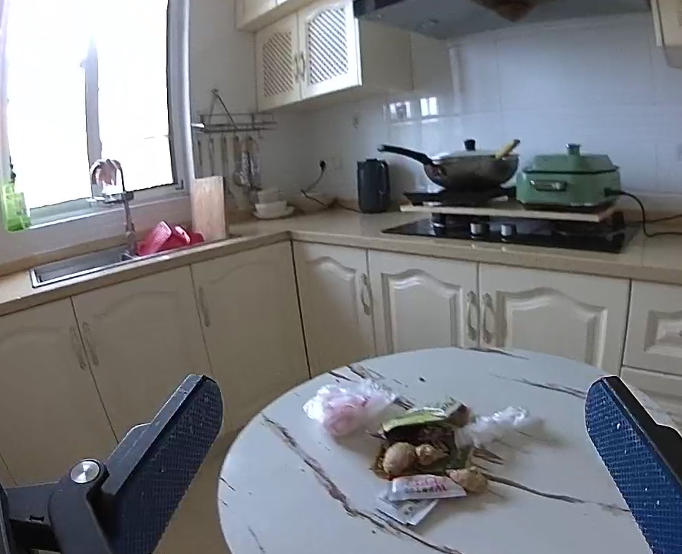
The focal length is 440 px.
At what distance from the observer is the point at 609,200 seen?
94.3 centimetres

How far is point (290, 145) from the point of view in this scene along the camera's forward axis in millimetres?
2134

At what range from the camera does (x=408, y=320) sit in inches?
49.82

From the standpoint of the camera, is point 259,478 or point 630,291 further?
point 630,291

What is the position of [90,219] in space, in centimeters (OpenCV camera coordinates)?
(-100.2, -20.8, 151.6)

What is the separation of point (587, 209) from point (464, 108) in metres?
0.786

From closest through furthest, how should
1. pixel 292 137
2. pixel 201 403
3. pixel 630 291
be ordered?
1. pixel 201 403
2. pixel 630 291
3. pixel 292 137

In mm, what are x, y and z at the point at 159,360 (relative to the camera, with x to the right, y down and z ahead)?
(-584, 266, 1289)

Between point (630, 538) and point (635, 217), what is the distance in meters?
1.176

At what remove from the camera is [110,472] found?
0.073 meters

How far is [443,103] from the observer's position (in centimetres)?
158.4

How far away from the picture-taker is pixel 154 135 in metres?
1.795

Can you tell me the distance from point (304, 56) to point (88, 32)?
3.347 ft

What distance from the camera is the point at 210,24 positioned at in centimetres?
175.8

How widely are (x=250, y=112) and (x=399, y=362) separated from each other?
5.497ft

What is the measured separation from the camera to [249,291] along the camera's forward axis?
1.496m

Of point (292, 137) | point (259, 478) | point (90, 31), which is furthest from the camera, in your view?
point (292, 137)

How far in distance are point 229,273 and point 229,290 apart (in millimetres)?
57

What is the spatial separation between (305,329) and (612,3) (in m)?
1.560

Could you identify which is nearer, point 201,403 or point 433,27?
point 201,403

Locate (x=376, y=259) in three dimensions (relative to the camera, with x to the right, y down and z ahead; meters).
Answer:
(0.104, -0.052, 1.292)

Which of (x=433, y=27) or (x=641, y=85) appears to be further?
(x=433, y=27)

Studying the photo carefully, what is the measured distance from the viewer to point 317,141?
213.6 cm
